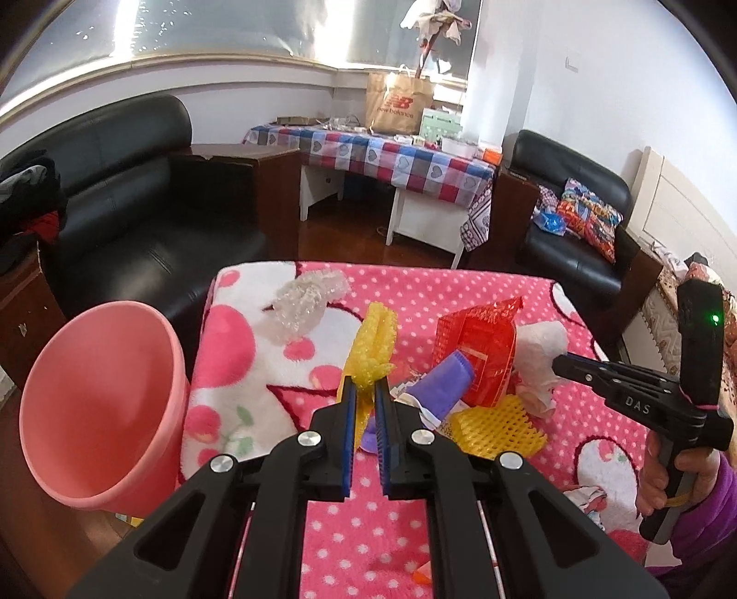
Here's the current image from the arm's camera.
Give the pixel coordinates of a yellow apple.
No yellow apple in view, so I can't say.
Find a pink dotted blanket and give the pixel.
(460, 286)
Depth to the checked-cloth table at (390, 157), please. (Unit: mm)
The checked-cloth table at (390, 157) sits about 1116 mm away.
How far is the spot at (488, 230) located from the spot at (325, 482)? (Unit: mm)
My estimate is 1190 mm.
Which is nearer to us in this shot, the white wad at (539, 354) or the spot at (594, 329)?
The white wad at (539, 354) is the nearer one.
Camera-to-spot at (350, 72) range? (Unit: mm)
That's 1514 mm.
